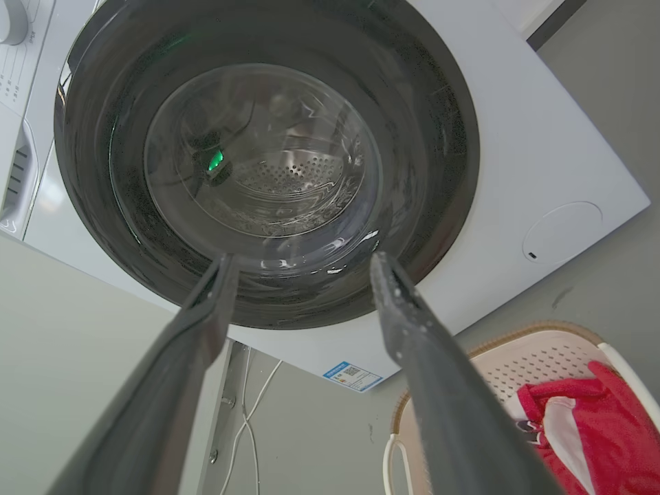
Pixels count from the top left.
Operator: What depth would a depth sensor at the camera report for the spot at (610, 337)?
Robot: 505 millimetres
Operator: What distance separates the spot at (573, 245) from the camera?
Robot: 555 millimetres
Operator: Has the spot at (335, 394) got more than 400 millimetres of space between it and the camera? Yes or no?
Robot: yes
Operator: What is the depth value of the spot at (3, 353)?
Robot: 930 millimetres
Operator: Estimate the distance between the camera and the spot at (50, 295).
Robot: 1107 millimetres
